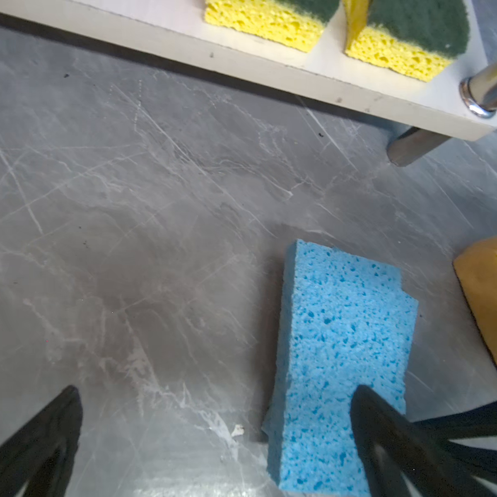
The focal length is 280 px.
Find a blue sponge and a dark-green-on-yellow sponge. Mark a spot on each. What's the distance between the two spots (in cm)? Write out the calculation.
Blue sponge: at (348, 313), depth ≈ 16.9 cm
Dark-green-on-yellow sponge: at (408, 37), depth ≈ 15.4 cm
Offset across the image ≈ 14.9 cm
Depth offset = 16.9 - 15.4 = 1.5 cm
Total distance = √(offset across the image² + depth offset²) = √(14.9² + 1.5²) = 15.0 cm
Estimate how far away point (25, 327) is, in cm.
15.0
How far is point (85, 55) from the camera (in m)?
0.198
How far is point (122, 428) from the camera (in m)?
0.149
